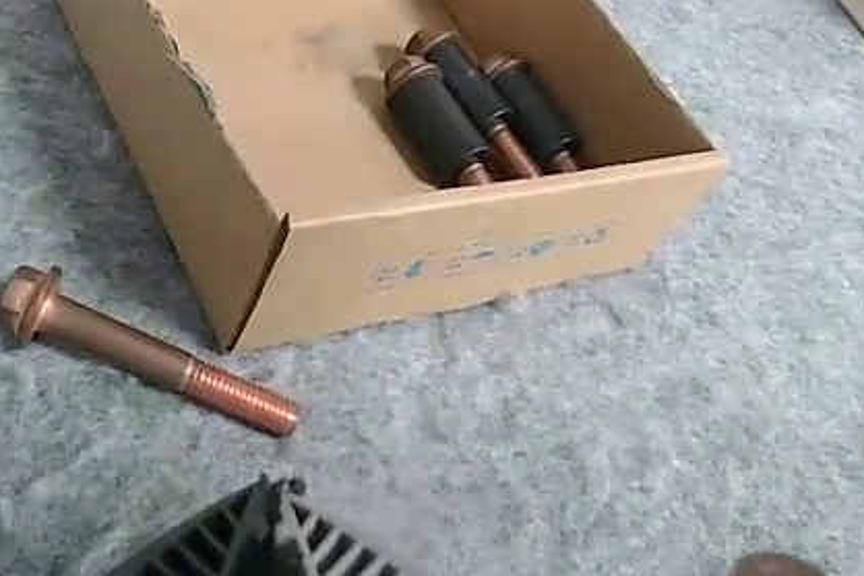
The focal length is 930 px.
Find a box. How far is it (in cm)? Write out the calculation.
Position in the image: (238, 1)
Endpoints: (114, 116), (607, 16)
Apparent span = √((607 − 114)² + (116 − 16)²) = 503 px
Actual span ≈ 16.1 cm
Depth = focal length × actual span / apparent span = 930 × 16.1 / 503 = 29.8 cm
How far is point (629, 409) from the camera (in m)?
0.27
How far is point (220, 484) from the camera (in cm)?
21.5
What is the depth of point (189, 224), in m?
0.23
